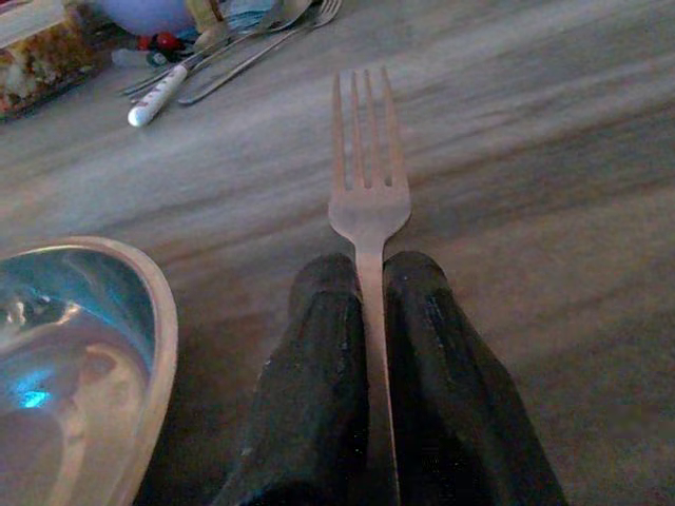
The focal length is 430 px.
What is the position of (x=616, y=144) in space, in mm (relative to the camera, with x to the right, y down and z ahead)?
(92, -34, 139)

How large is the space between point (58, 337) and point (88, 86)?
0.325 meters

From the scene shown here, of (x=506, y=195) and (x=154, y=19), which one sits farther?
(x=154, y=19)

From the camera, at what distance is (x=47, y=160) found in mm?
279

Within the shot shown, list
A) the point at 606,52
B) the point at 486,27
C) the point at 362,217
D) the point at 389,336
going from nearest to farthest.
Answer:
the point at 389,336 → the point at 362,217 → the point at 606,52 → the point at 486,27

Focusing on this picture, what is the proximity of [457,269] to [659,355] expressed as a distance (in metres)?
0.049

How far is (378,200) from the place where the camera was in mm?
131

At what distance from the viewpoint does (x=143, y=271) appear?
11.9 centimetres

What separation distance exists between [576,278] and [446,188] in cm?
5.2

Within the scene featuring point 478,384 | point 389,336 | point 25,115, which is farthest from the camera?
point 25,115

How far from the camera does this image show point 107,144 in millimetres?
269

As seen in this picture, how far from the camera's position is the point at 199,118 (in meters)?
0.255

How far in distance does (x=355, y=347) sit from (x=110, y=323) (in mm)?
101

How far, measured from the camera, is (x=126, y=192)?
0.214 m

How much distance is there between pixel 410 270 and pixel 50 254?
0.116m

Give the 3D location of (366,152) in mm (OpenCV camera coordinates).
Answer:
(10, -35, 154)

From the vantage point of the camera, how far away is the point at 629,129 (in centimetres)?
14.2

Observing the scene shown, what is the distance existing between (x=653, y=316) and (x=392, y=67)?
0.584ft

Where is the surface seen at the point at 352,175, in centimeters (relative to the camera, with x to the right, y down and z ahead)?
(0.5, -2.6, 14.9)

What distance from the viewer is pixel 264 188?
177 mm

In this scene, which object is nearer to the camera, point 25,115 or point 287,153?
point 287,153

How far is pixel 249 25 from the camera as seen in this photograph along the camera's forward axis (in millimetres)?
356

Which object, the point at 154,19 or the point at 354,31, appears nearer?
the point at 354,31
